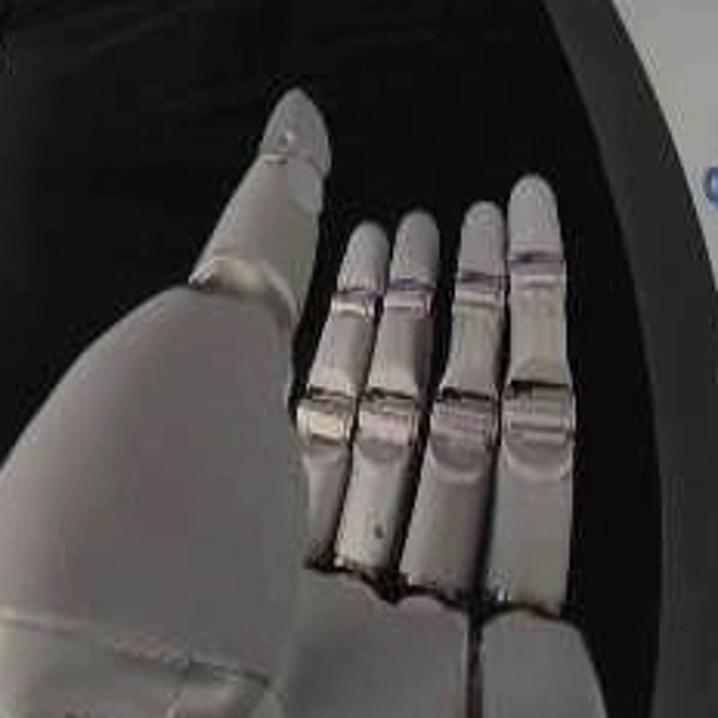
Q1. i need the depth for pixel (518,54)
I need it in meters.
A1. 0.681

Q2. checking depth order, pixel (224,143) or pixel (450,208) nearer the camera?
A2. pixel (450,208)

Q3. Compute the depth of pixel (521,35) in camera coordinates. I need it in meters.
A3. 0.687

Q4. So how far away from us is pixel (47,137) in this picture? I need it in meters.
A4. 0.872

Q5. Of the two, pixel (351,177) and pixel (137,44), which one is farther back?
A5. pixel (137,44)

